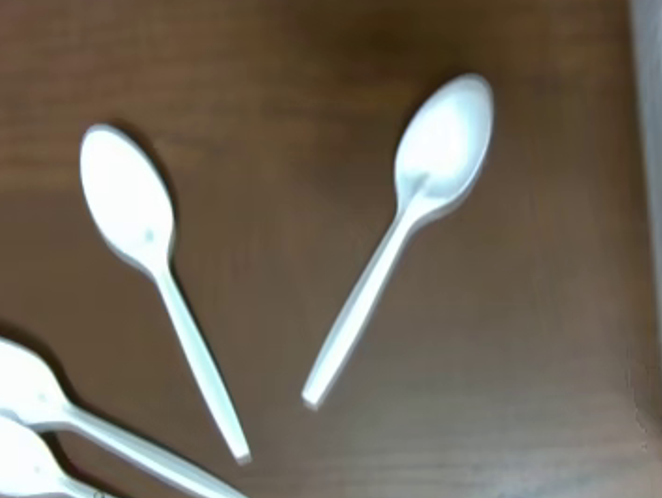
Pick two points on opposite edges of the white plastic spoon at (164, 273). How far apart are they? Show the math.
Actual span ~ 15.8 cm
Edge pixels: (92, 128), (241, 426)
Span in pixels = sqrt((241 - 92)**2 + (426 - 128)**2) = 333 px
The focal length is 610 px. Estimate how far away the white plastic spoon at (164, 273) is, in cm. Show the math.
Distance = focal length * actual span / span in pixels = 610 * 15.8 / 333 = 28.9 cm
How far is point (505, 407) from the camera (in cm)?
29.4
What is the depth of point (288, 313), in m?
0.30
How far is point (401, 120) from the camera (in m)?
0.29
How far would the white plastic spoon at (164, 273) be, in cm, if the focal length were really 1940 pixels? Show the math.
Distance = focal length * actual span / span in pixels = 1940 * 15.8 / 333 = 92.0 cm
